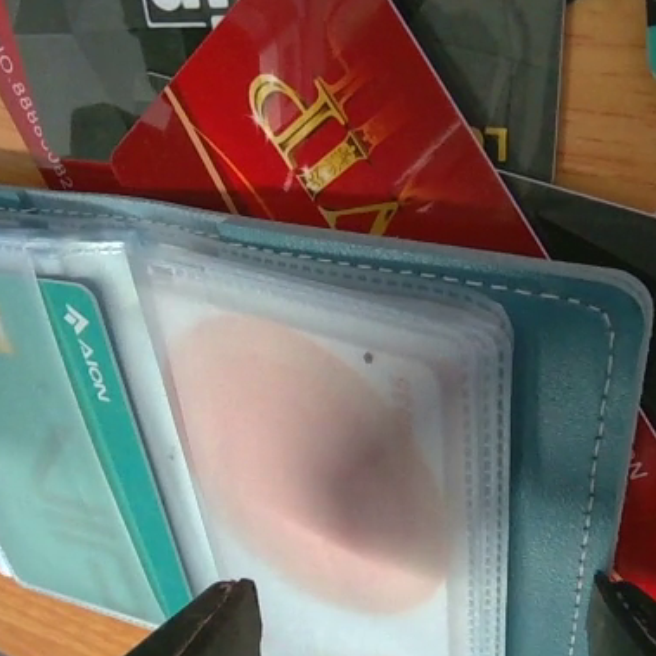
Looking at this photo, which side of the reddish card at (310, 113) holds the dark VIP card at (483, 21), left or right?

right

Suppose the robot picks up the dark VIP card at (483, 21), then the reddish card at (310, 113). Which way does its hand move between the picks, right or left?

left

